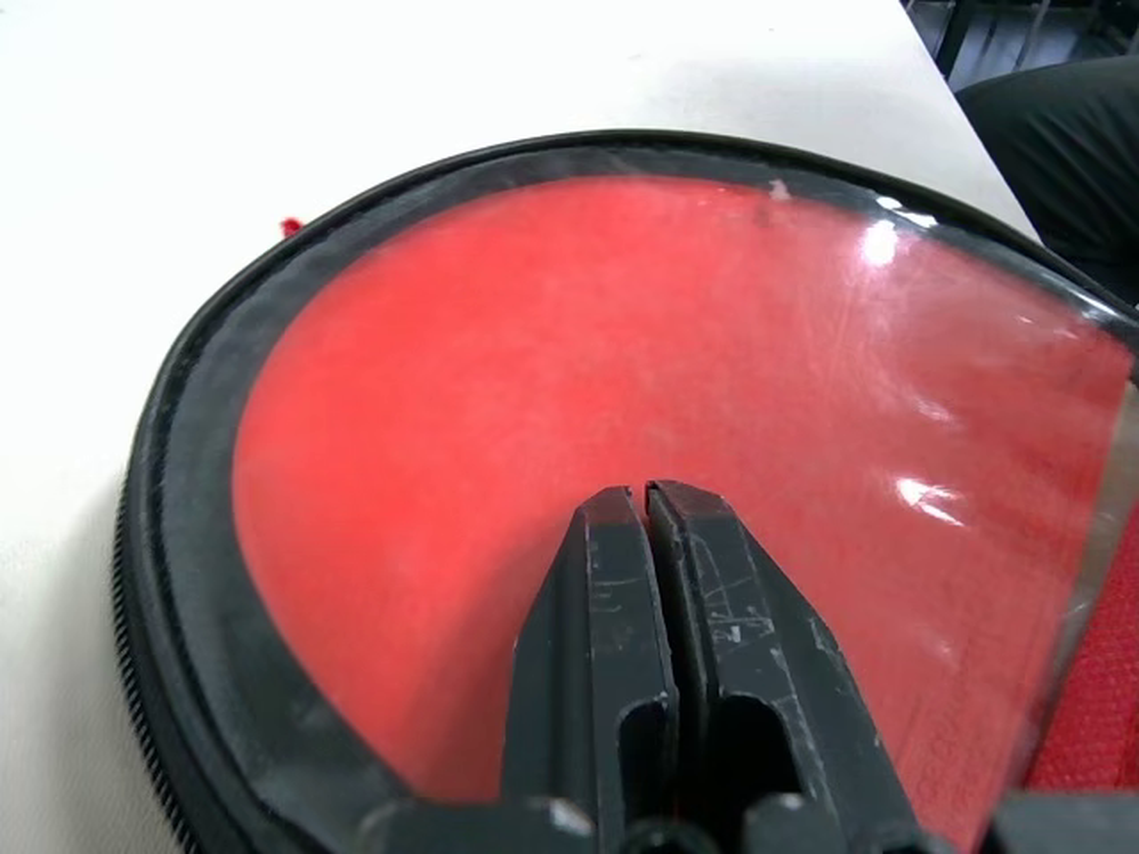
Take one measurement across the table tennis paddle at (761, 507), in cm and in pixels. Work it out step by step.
Real span ≈ 13.7 cm
Endpoints: (237, 457), (1082, 539)
Apparent span = √((1082 − 237)² + (539 − 457)²) = 849 px
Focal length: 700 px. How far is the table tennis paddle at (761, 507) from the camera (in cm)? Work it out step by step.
Depth = focal length × real span / apparent span = 700 × 13.7 / 849 = 11.3 cm
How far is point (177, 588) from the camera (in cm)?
8.9
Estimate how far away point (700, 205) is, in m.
0.164
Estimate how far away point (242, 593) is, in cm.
9.2
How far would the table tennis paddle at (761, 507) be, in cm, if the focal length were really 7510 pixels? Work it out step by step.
Depth = focal length × real span / apparent span = 7510 × 13.7 / 849 = 121.2 cm
